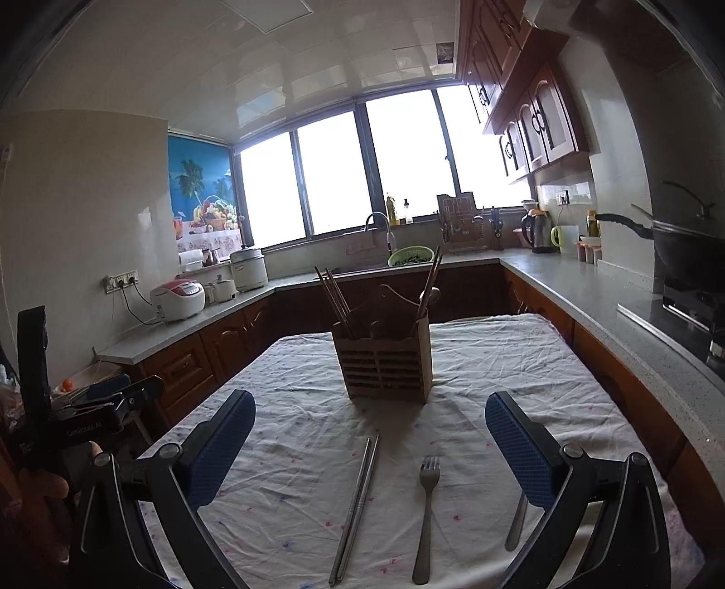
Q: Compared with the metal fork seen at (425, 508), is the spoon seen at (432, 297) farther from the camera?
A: yes
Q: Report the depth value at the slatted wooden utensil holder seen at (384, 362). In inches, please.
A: About 17.2in from the camera.
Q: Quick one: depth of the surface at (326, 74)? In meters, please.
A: Maybe 1.463m.
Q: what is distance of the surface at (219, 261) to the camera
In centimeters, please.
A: That's 206.6cm.
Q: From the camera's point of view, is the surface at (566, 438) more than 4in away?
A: yes
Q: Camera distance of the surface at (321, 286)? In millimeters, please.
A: 1711mm or so.
